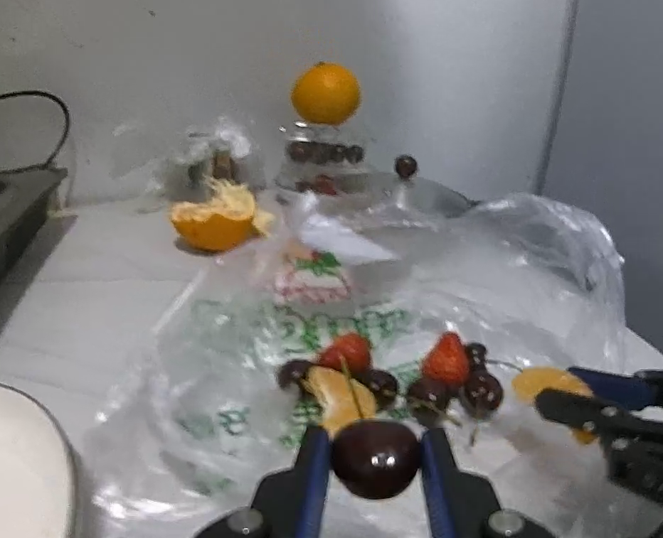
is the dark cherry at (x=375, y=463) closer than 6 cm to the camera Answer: No
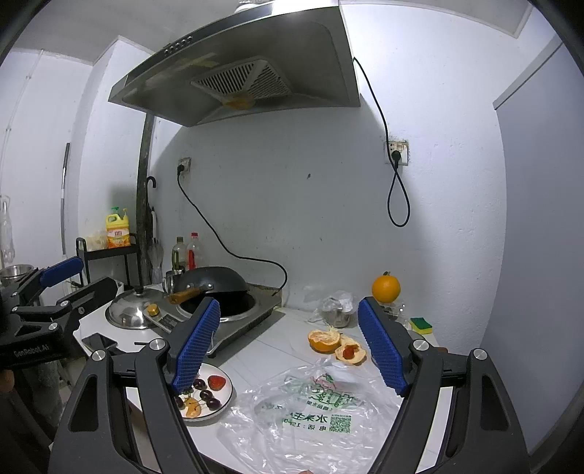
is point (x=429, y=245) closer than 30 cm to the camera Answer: No
